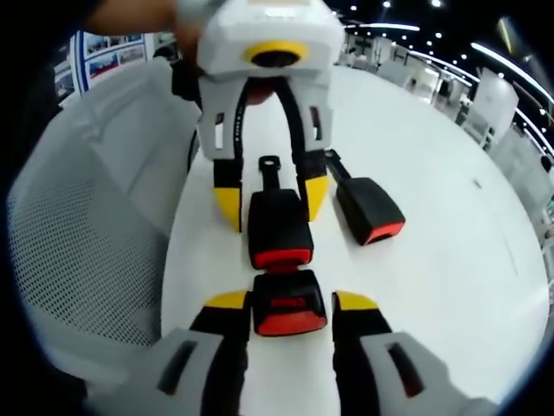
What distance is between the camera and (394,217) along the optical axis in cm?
14.8

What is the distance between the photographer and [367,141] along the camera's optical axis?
28.9cm

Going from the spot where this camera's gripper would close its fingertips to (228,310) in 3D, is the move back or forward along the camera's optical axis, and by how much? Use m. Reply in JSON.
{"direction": "back", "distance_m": 0.046}

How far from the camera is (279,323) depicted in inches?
3.94

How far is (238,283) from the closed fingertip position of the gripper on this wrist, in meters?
0.045

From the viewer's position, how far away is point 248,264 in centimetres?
15.3

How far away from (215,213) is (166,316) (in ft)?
0.384

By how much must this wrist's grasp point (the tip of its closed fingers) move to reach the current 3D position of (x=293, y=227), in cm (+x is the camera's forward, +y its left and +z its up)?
(1.6, -0.4, 5.0)

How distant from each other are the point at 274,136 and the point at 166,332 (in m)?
0.299

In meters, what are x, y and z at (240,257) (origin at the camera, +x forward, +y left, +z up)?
(0.157, 0.039, -0.040)

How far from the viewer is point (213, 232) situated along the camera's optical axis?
0.562 feet

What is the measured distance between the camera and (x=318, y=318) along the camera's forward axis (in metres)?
0.103

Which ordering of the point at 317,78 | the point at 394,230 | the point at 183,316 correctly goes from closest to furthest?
1. the point at 317,78
2. the point at 183,316
3. the point at 394,230

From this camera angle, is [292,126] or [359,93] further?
[359,93]

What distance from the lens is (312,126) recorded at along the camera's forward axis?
0.125 metres

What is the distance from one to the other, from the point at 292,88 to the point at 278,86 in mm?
15

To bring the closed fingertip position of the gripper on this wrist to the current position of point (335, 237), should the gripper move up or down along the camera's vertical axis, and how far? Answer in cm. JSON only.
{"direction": "up", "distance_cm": 3.7}

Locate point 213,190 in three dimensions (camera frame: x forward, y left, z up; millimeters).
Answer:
(206, 83, 27)

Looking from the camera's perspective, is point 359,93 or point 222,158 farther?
point 359,93

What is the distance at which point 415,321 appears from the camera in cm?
11.5

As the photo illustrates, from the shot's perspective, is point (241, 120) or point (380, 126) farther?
point (380, 126)

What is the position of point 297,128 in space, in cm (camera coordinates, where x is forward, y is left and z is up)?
(12.7, -1.0, 6.3)

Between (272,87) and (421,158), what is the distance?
32.6 cm

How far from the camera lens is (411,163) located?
0.260 m

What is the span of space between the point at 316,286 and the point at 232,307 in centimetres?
6.0

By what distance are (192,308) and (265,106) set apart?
0.414 metres

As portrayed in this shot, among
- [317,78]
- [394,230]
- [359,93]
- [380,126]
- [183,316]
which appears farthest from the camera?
[359,93]
